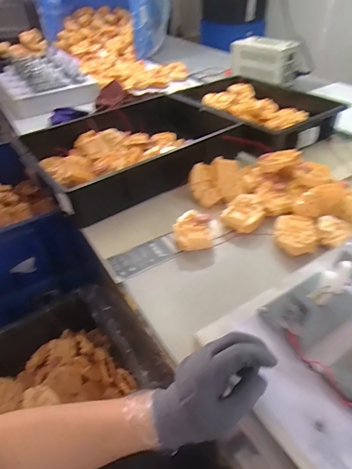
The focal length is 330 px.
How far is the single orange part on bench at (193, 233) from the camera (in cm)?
64.3
